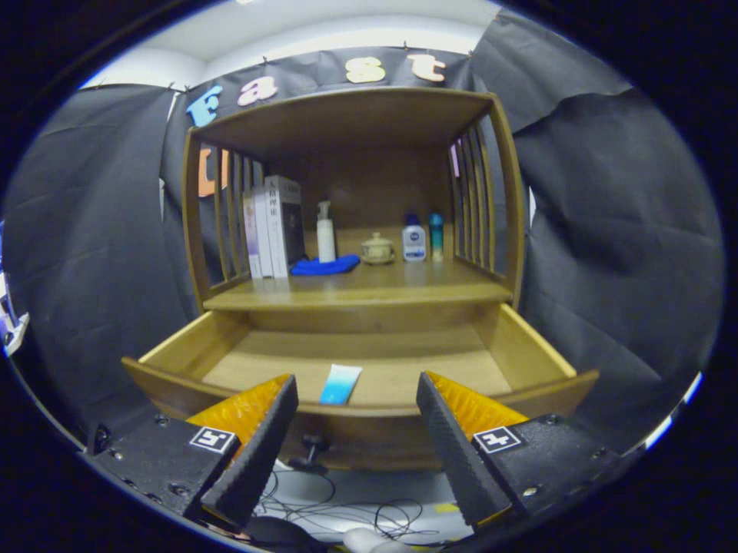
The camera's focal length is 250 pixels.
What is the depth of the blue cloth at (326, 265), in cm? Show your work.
Real size ≈ 16.4 cm
Opposite edges: (292, 269), (358, 263)
Apparent size = √((358 - 292)² + (269 - 263)²) = 66 px
Distance = focal length × real size / apparent size = 250 × 16.4 / 66 = 62.1 cm
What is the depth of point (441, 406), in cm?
9.8
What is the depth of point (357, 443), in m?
0.160
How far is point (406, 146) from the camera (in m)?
0.566
